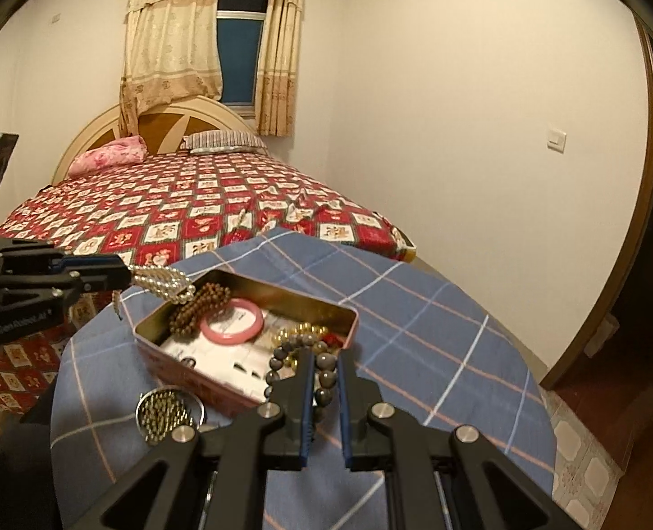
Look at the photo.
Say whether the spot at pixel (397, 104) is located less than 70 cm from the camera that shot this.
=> No.
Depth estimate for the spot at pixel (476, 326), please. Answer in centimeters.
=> Roughly 35.7 cm.
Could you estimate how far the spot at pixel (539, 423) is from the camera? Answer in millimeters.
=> Roughly 200 mm.
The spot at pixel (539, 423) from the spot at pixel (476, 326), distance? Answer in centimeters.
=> Roughly 17.9 cm.
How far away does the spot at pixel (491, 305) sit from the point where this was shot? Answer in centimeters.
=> Roughly 127.8 cm.
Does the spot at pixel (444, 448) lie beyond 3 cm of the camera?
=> Yes.
